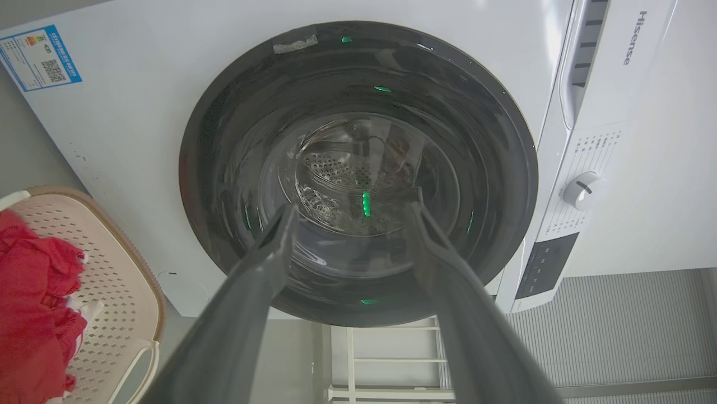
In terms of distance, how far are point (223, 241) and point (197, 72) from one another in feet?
0.824

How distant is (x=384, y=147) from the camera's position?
403mm

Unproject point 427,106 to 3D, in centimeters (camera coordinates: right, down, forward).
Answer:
(8.2, -10.2, 32.0)

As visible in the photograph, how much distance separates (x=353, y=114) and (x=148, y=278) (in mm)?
403

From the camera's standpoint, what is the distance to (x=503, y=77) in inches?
13.11

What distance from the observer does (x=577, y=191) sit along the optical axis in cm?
41.7

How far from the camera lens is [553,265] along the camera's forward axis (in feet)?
1.743

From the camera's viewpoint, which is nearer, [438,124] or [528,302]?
[438,124]

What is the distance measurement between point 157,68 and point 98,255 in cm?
28.9

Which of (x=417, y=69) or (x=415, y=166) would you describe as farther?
(x=415, y=166)

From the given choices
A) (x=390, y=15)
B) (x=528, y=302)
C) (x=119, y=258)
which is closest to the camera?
(x=390, y=15)

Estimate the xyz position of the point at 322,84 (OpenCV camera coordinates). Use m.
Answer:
(-0.038, -0.123, 0.309)

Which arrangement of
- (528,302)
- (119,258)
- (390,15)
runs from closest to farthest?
(390,15), (119,258), (528,302)

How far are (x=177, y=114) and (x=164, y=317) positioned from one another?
33.4 cm

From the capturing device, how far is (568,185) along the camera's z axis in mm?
426

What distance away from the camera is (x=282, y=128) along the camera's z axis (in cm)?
34.3

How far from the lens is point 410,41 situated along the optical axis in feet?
0.925

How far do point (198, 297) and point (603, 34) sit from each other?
31.53 inches

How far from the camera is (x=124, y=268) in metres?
0.409

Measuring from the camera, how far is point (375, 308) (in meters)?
0.495

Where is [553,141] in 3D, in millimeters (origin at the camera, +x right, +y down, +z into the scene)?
(283, -76, 387)

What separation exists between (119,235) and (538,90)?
0.605 m
